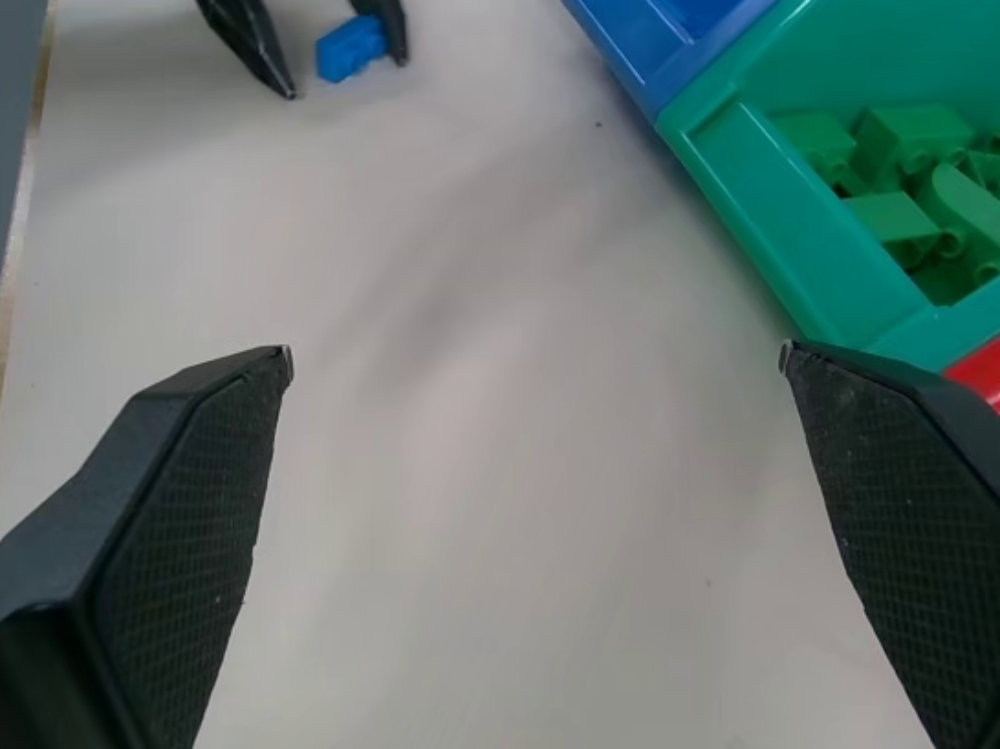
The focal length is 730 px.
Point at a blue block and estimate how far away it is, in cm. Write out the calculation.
Position in the image: (352, 44)
Edges: (338, 29), (361, 68)
Size in the image = √((361 - 338)² + (68 - 29)²) = 45 px
Physical size ≈ 1.7 cm
Distance from the camera = focal length × physical size / size in the image = 730 × 1.7 / 45 = 27.6 cm
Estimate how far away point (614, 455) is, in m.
0.190
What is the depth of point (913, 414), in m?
0.074
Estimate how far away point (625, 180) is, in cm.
26.5
